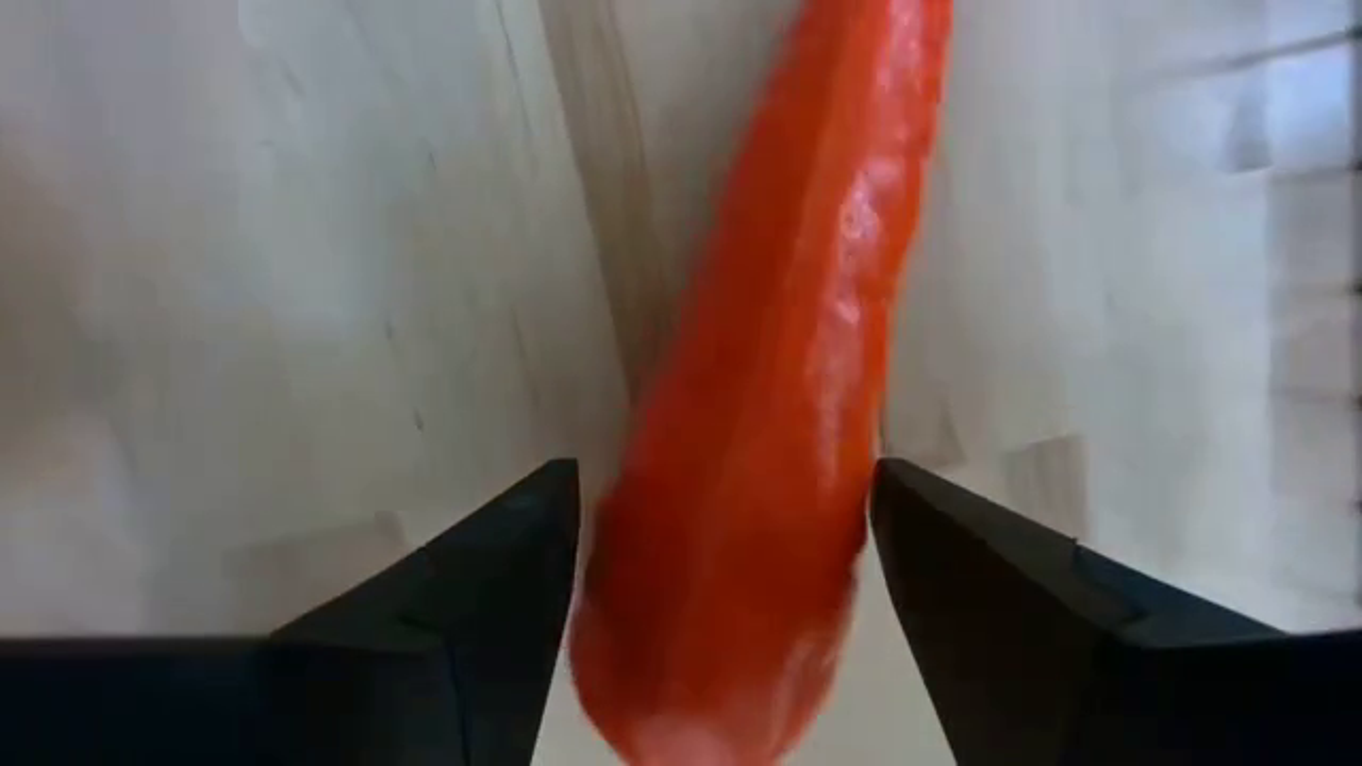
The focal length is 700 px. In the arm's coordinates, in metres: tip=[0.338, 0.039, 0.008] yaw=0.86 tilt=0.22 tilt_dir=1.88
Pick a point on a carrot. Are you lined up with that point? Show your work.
Carrot: pixel (731, 520)
Going straight down, the gripper lands at: (746, 498)
Offset right in the image ≈ -0.005 m
Offset up in the image ≈ 0.001 m
Image right, in the arm's axes = (cos(yaw), sin(yaw)) = (cos(0.86), sin(0.86)) = (0.652, 0.758)
Image up, in the arm's axes = (-sin(yaw), cos(yaw)) = (-0.758, 0.652)
Move = offset right × image right + offset up × image up = -0.005 × (0.652, 0.758) + 0.001 × (-0.758, 0.652) = (-0.004, -0.003) m
Target = tip + move = (0.338, 0.039) + (-0.004, -0.003) = (0.334, 0.036) m
Length of the move = √((-0.004)² + (-0.003)²) = 0.005 m
Lined up (within 0.02 m)? 0.005 < 0.02, so yes
